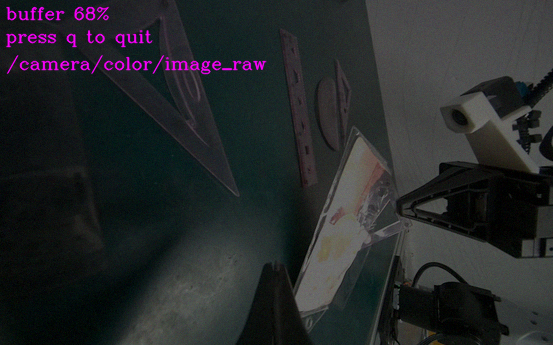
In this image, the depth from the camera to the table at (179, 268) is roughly 10 cm.
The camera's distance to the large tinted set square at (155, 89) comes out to 10 cm.
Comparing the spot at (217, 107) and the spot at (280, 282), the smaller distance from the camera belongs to the spot at (280, 282).
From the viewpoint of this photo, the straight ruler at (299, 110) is 21 cm away.
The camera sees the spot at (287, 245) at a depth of 17 cm.
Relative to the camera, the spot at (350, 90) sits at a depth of 34 cm.
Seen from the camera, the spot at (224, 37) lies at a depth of 14 cm.
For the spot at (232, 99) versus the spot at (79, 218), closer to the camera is the spot at (79, 218).
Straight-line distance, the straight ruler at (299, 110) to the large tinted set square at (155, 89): 14 cm.
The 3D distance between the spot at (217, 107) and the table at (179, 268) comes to 9 cm.
